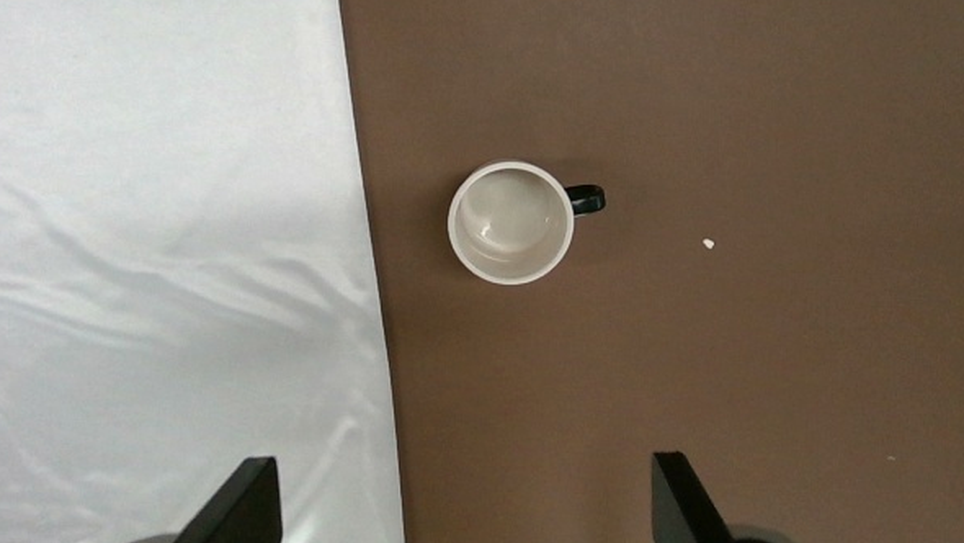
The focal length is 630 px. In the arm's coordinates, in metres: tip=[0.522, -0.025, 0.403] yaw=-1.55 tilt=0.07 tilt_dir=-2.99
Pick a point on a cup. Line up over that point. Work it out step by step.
Cup: pixel (510, 221)
Going straight down, the gripper lands at: (487, 216)
Offset right in the image ≈ 0.020 m
Offset up in the image ≈ -0.004 m
Image right, in the arm's axes = (cos(yaw), sin(yaw)) = (cos(-1.55), sin(-1.55)) = (0.021, -1.000)
Image up, in the arm's axes = (-sin(yaw), cos(yaw)) = (1.000, 0.021)
Move = offset right * image right + offset up * image up = 0.020 * (0.021, -1.000) + (-0.004) * (1.000, 0.021) = (-0.004, -0.020) m
Target = tip + move = (0.522, -0.025) + (-0.004, -0.020) = (0.518, -0.045) m
Length of the move = sqrt((-0.004)^2 + (-0.020)^2) = 0.02040 m
Lined up before moving (within 0.02 m)? 0.02040 >= 0.02, so no
